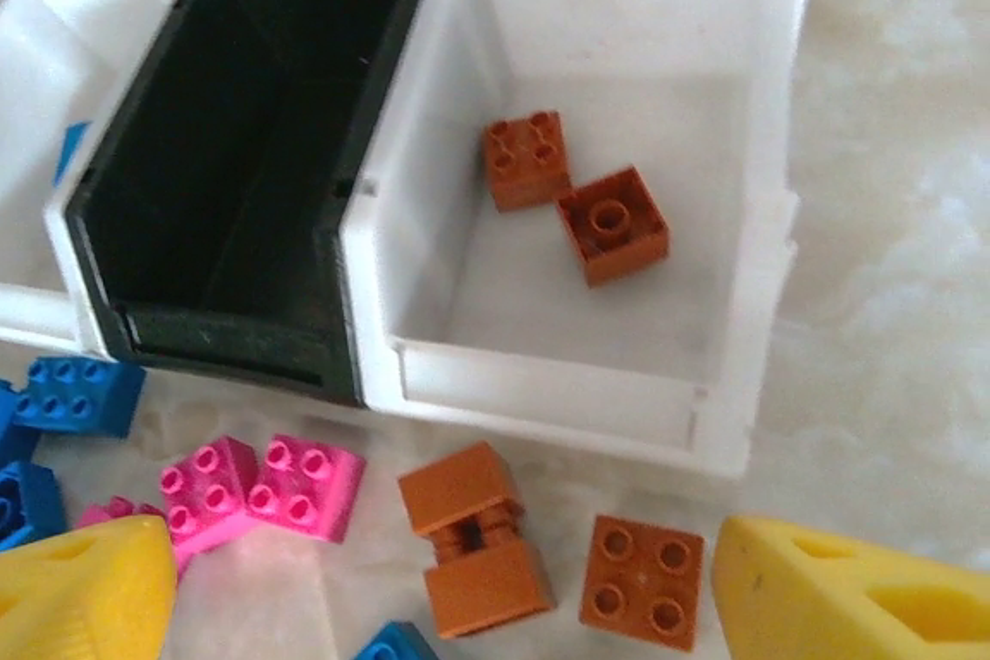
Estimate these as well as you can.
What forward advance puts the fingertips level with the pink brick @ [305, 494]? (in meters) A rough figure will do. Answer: 0.11
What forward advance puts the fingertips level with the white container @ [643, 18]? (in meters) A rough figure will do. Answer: 0.21
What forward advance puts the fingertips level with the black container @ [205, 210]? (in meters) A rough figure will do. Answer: 0.22
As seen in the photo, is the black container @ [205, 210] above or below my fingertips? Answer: above
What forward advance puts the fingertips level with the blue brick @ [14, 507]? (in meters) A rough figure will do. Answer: 0.14
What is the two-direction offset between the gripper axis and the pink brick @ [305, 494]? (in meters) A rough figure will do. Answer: left: 0.05; down: 0.09
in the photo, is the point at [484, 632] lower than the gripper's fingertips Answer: yes
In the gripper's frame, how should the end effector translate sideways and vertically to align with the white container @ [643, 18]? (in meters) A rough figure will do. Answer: right: 0.08; up: 0.06
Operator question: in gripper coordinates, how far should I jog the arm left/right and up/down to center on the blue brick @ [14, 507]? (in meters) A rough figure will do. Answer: left: 0.17; down: 0.12
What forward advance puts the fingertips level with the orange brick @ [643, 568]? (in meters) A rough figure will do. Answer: 0.07
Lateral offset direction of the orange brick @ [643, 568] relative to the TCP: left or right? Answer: right
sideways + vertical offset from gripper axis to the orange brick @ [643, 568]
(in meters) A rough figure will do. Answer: right: 0.06; down: 0.08
